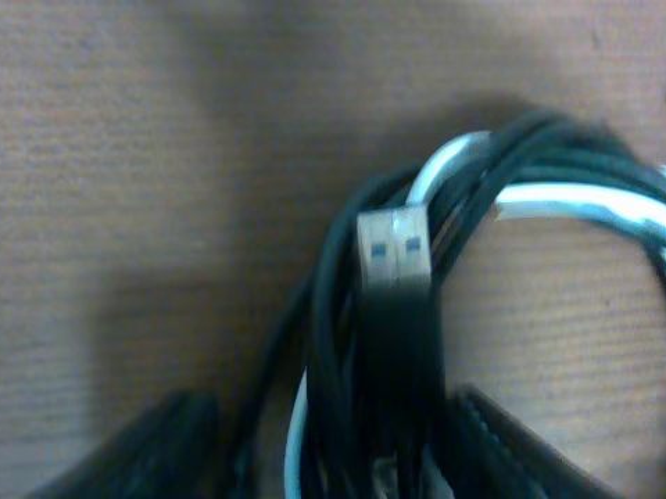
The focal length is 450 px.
<question>Tell me how far into the scene the grey connector @ (393, 229) sits, measured from the camera.
A. 3 cm
B. 5 cm
C. 12 cm
D. 8 cm</question>
<answer>D</answer>
